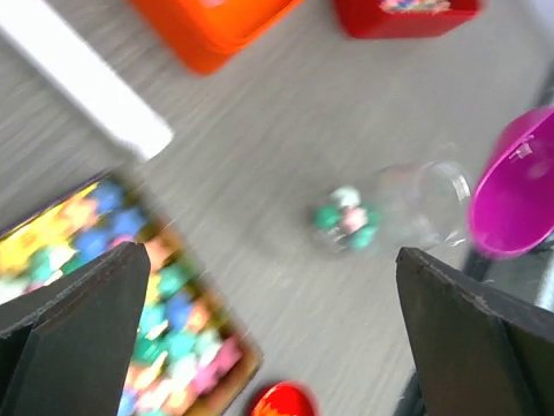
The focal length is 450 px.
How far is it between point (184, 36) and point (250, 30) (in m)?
0.085

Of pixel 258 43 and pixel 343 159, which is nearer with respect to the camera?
pixel 258 43

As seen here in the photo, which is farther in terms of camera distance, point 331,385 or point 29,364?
point 331,385

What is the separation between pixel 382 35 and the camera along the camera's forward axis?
48.8cm

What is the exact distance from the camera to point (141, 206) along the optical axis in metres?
0.324

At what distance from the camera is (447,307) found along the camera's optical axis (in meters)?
0.105

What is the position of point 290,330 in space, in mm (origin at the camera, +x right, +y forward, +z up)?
(12, 392, -105)

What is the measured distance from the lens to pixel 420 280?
0.405 feet

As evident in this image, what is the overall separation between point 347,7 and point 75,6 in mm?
260

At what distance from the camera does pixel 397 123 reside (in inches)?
19.63

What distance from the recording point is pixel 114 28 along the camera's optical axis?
344mm

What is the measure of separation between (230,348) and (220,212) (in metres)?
0.107

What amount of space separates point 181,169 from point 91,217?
0.271 feet

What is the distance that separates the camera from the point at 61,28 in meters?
0.302

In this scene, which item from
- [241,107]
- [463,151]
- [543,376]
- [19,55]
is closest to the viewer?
[543,376]

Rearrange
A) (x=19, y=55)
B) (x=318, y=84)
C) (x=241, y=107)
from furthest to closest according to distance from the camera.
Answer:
(x=318, y=84), (x=241, y=107), (x=19, y=55)

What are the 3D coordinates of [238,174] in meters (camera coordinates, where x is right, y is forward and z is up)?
(-0.032, 0.385, 0.029)

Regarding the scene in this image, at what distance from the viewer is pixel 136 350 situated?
305 millimetres

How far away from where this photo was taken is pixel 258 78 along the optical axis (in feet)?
1.342

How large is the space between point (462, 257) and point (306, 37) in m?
0.307

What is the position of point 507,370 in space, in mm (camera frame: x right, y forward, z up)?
(40, 78, -28)

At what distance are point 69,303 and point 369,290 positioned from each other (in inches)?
14.95

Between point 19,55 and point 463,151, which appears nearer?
point 19,55
